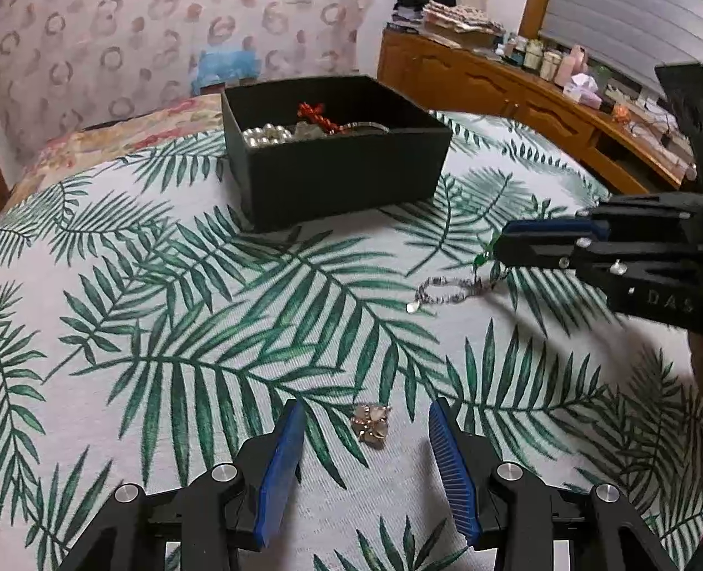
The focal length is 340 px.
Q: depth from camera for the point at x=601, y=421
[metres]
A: 0.136m
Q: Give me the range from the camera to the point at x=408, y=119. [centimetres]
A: 23.1cm
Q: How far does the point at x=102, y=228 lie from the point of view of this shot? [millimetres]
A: 194mm
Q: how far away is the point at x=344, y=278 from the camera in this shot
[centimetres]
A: 18.0cm
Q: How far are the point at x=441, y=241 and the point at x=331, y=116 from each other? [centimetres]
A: 15.8cm
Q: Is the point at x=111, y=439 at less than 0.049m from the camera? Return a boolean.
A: false
